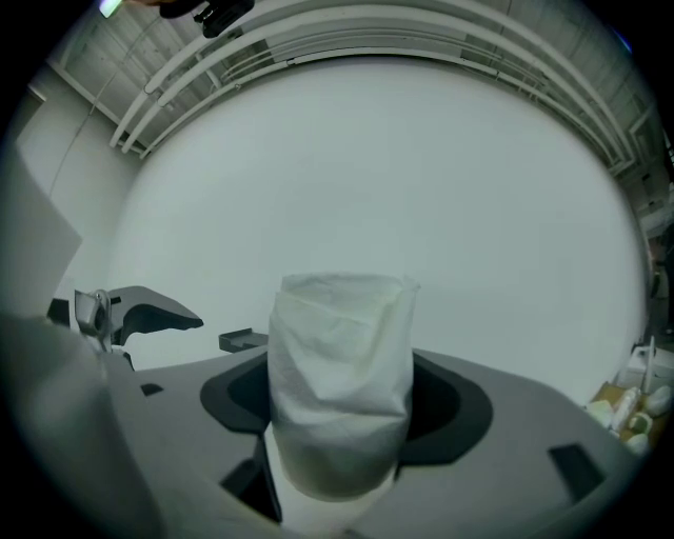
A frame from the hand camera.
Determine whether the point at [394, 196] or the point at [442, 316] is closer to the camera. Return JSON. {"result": "point at [442, 316]"}
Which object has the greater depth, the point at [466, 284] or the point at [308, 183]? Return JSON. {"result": "point at [308, 183]"}
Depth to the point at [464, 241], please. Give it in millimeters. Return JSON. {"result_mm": 266}
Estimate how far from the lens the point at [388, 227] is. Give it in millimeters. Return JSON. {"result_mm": 294}
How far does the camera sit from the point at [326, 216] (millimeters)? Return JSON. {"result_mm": 317}
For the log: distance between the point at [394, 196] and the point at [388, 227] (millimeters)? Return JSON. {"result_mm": 76}
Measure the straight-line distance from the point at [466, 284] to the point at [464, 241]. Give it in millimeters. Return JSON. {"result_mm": 86}
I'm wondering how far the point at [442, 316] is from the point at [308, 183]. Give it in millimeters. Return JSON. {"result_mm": 395}
